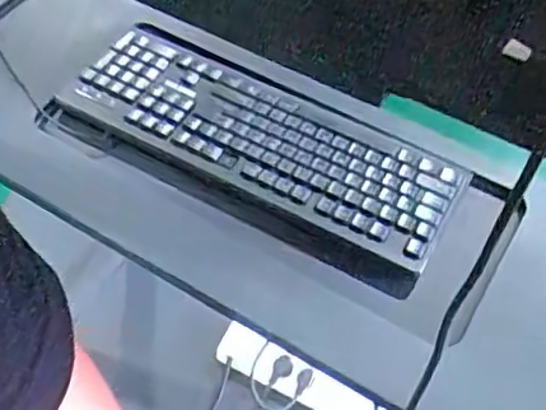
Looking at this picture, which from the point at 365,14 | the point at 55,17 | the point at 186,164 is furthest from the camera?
the point at 55,17

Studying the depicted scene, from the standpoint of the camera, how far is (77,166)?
75.2 centimetres

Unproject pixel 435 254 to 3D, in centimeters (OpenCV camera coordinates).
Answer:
(14.9, 4.5, 66.7)

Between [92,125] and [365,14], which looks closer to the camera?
[365,14]

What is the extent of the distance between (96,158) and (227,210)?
15.5cm

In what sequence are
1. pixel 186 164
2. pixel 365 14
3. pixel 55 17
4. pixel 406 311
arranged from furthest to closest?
pixel 55 17 > pixel 186 164 > pixel 406 311 > pixel 365 14

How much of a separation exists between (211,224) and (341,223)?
12.7cm

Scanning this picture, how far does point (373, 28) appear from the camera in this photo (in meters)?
0.31

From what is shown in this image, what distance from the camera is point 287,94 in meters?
0.77

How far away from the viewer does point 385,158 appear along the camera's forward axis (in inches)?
27.95

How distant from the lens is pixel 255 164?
2.332 feet

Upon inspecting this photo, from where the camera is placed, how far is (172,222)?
711 millimetres

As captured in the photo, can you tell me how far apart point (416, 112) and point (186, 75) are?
247mm

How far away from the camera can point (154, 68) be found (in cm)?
79.2

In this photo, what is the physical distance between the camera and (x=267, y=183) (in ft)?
2.30

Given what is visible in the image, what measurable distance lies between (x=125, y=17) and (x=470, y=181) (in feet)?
1.51

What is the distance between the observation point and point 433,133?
745mm

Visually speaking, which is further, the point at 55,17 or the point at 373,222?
the point at 55,17

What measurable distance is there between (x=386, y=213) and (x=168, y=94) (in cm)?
26.6

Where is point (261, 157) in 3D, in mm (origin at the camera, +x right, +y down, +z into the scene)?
(-11, -48, 720)

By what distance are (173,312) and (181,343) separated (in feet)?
0.16

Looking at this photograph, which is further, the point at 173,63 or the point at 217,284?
the point at 173,63

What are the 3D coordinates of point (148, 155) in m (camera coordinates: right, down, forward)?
(-0.128, -0.050, 0.740)
